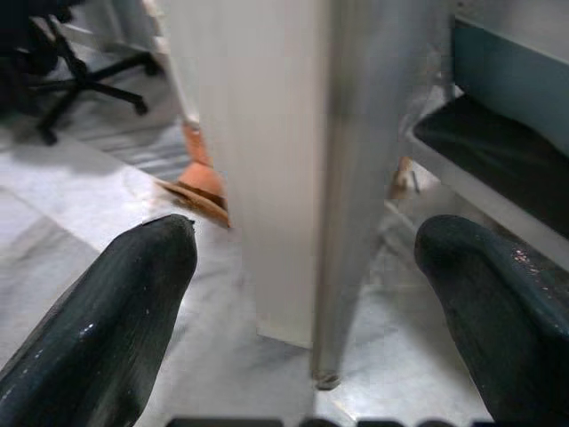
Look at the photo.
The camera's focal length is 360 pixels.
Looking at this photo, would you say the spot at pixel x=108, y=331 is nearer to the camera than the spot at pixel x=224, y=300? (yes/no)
Yes.
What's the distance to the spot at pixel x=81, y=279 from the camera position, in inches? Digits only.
2.7
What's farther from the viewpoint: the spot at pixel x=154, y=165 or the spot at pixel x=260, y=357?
spot at pixel x=154, y=165
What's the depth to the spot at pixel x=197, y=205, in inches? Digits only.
39.4
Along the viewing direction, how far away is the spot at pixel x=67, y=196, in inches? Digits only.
43.2
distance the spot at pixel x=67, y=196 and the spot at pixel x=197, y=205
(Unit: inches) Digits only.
17.2
